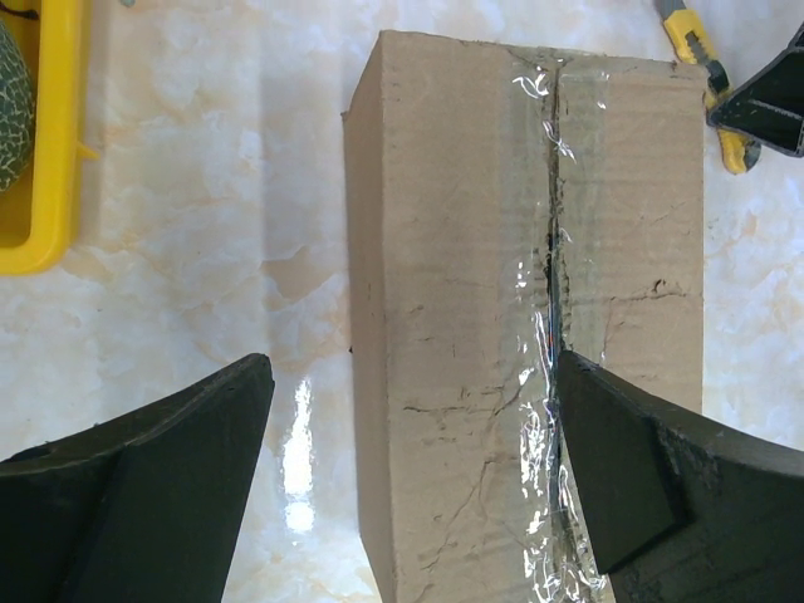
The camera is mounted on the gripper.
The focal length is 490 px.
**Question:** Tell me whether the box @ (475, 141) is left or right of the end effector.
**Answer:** right

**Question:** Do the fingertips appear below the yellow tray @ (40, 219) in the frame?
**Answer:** Yes

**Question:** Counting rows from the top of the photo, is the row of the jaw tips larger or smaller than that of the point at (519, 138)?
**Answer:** Larger

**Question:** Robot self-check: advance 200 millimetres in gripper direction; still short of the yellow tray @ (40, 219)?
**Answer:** No

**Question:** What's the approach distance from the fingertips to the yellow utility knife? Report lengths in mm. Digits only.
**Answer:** 300

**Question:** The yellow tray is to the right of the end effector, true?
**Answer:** No

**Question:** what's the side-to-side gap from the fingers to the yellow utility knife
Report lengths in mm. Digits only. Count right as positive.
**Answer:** 198

